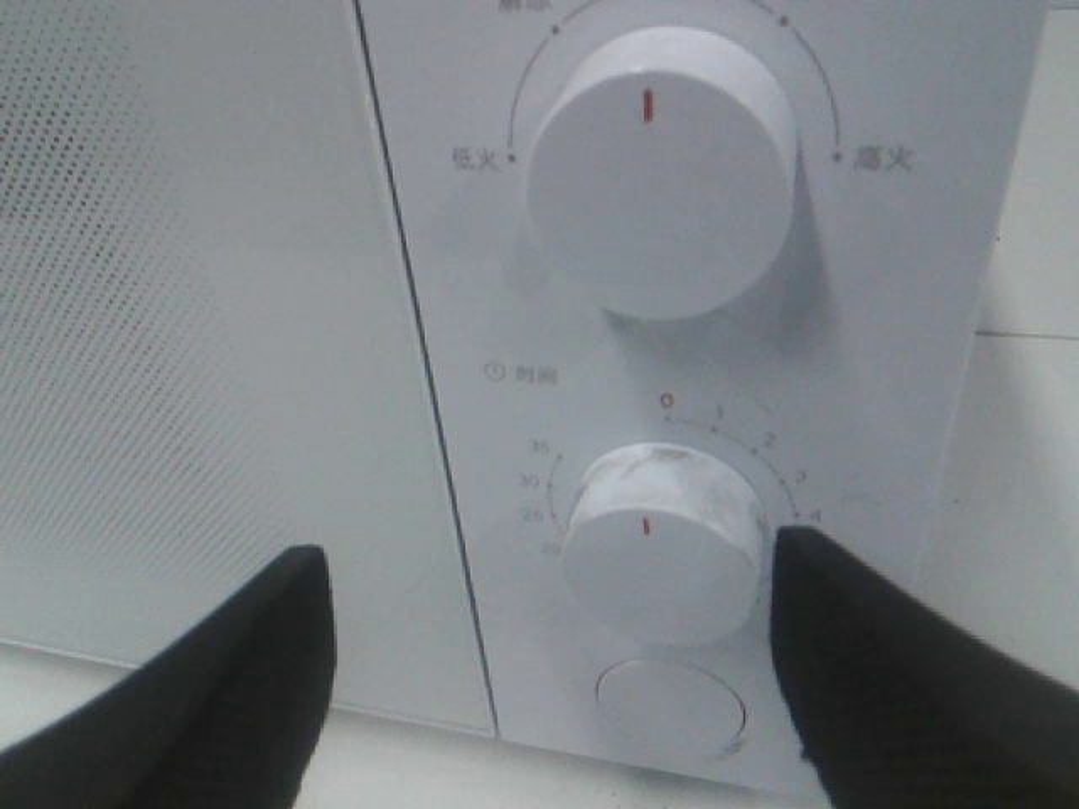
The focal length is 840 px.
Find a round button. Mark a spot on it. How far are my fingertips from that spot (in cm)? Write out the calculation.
Where the fingertips would meet: at (576, 659), depth ≈ 11.6 cm
Round button: at (675, 710), depth ≈ 19.6 cm
Forward = object depth - fingertip depth = 19.6 - 11.6 = 8.0 cm
Right of the fingertips ≈ 2.6 cm
Down from the fingertips ≈ 3.9 cm
Total distance = √(forward² + right² + down²) = √(8.0² + 2.6² + 3.9²) = 9.3 cm
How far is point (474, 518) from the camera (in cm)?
17.7
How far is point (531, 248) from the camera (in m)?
0.14
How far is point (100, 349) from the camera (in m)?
0.18
